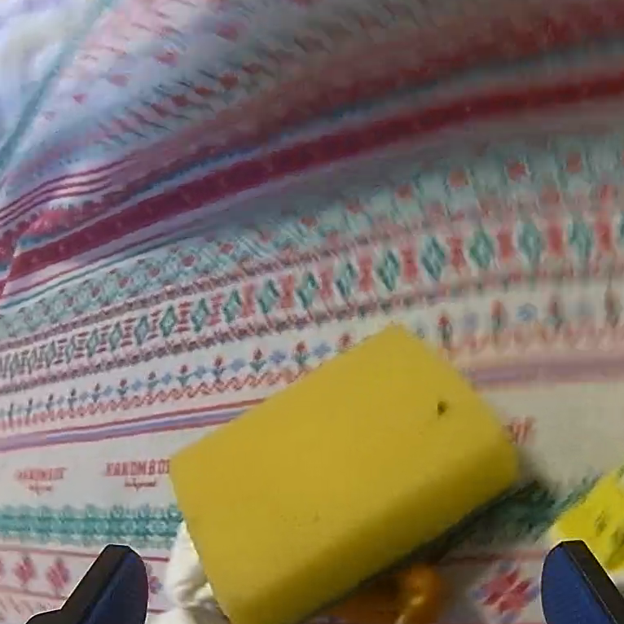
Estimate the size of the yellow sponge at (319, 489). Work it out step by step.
Actual size ≈ 8.6 cm
Edge pixels: (201, 561), (476, 394)
Apparent size = sqrt((476 - 201)^2 + (561 - 394)^2) = 322 px
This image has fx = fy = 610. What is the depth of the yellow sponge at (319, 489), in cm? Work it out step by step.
Depth = focal length * actual size / apparent size = 610 * 8.6 / 322 = 16.3 cm
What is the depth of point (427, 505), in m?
0.150
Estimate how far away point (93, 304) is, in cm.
30.6
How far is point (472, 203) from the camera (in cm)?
22.1
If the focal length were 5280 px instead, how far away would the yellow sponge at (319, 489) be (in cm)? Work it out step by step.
Depth = focal length * actual size / apparent size = 5280 * 8.6 / 322 = 141.0 cm
